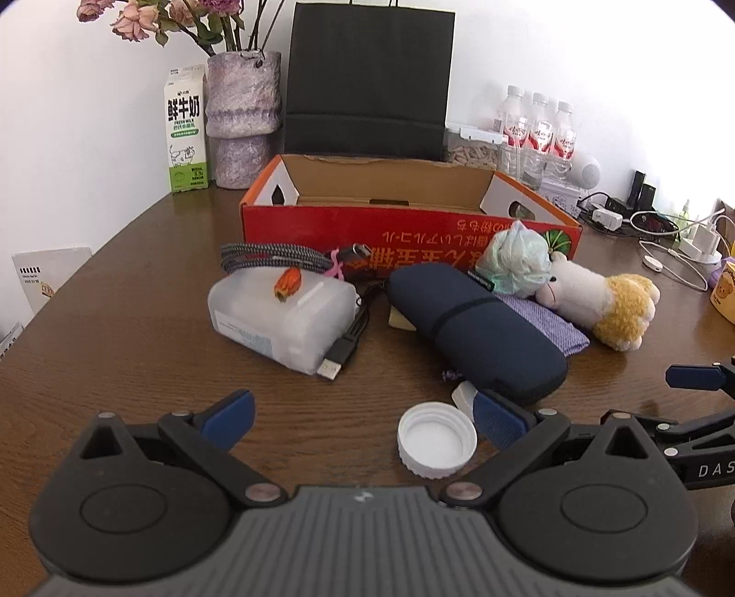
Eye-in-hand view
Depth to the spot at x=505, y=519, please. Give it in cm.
4.9 cm.
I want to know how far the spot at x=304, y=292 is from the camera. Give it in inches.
8.0 in.
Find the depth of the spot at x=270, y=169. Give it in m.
0.367 m.
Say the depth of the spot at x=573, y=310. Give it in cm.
25.5 cm.
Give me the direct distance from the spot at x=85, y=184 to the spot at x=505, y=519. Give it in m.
0.929 m.
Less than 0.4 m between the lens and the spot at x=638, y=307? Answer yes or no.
Yes.
